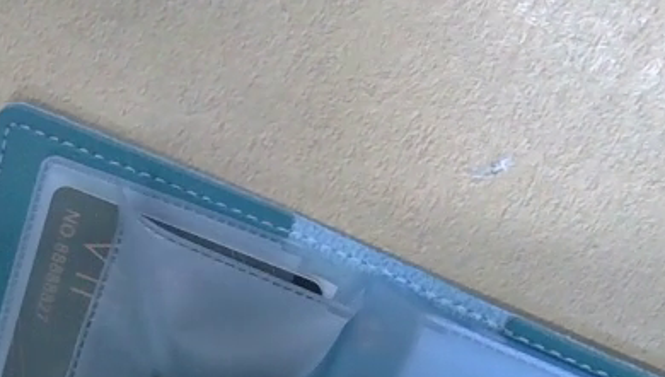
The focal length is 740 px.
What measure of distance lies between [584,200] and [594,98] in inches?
0.69

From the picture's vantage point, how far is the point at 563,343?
5.56 inches

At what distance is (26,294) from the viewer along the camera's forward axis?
0.14 meters

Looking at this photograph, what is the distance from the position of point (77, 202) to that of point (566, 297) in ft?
0.31

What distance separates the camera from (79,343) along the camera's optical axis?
147mm

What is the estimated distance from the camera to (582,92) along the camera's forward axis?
132 millimetres

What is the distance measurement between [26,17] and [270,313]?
7.1cm

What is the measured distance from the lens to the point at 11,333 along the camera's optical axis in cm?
14.7

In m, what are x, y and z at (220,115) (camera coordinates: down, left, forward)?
(-0.013, 0.021, 0.136)

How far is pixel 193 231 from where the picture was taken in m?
0.14

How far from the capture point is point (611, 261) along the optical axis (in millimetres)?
138

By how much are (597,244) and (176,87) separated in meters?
0.08

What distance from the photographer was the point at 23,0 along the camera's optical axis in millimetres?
132

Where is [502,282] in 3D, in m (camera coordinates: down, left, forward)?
(0.018, -0.031, 0.140)

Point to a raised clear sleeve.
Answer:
[229, 309]
